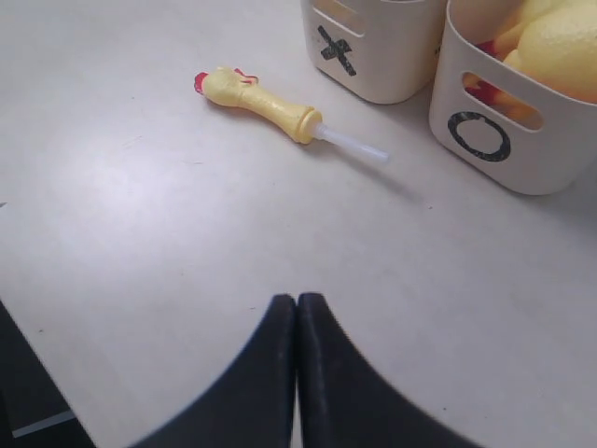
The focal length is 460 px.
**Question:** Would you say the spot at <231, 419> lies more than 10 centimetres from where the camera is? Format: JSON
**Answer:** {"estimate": false}

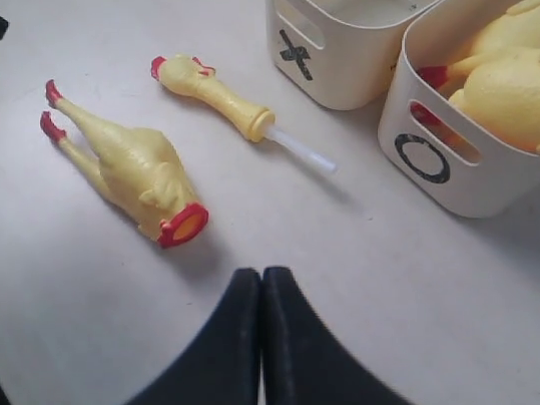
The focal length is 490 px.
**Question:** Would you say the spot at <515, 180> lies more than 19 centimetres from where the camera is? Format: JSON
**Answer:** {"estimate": true}

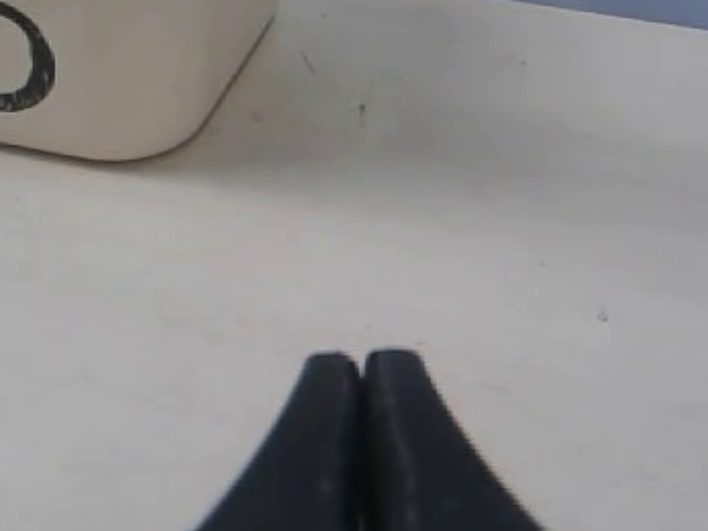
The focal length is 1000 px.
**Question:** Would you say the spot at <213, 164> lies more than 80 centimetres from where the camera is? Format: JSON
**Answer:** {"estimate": false}

